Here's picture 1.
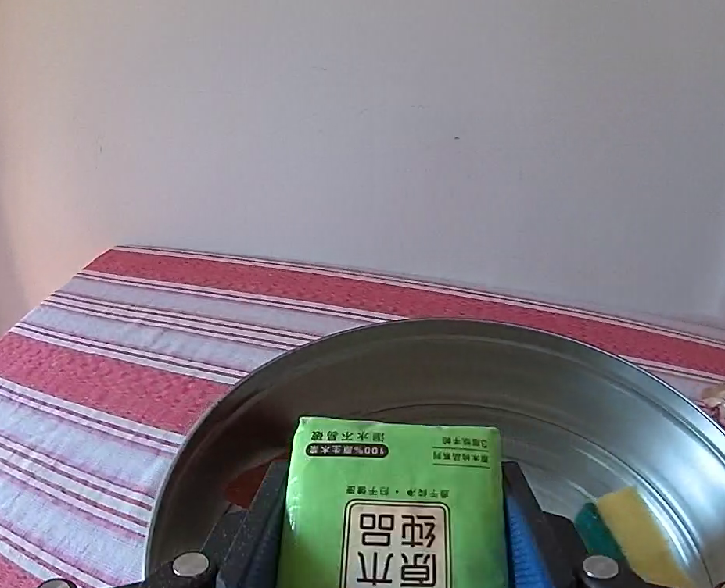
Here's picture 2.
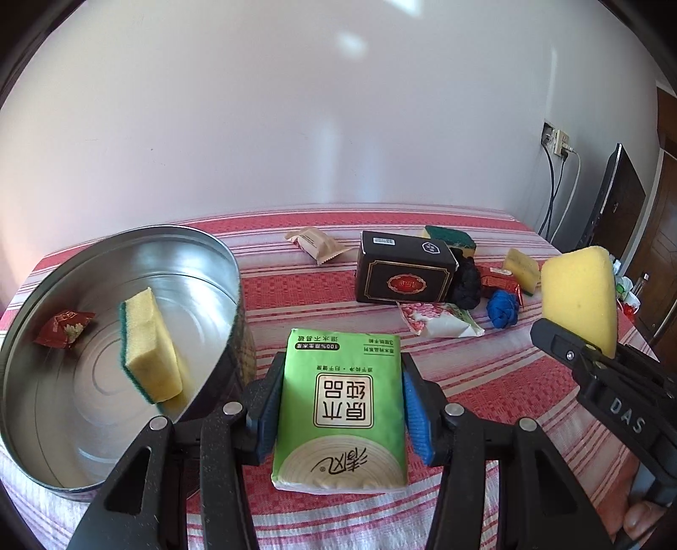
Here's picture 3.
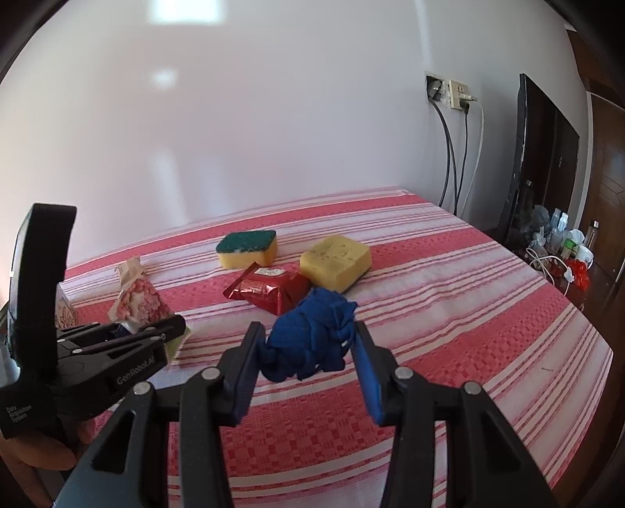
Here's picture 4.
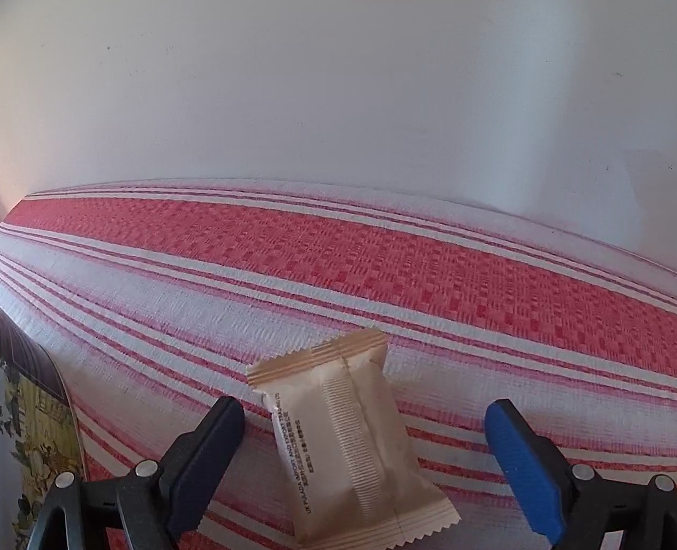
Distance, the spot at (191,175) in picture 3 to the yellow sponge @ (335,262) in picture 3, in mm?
336mm

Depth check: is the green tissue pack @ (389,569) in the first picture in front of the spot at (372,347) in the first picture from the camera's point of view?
yes

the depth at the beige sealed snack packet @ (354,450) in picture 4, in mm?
80mm

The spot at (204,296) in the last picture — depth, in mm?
146mm

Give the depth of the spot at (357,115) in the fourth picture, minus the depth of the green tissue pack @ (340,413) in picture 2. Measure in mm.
81mm

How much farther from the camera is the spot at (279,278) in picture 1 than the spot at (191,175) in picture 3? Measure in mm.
110mm

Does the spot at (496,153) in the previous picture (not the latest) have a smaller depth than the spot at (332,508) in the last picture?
no

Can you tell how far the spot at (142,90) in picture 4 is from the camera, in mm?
184mm

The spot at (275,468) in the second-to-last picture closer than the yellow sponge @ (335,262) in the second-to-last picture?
yes

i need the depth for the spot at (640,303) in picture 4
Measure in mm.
128mm

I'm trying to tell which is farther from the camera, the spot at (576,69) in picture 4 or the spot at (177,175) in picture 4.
the spot at (177,175) in picture 4

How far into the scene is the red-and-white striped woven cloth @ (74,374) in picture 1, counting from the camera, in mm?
349mm

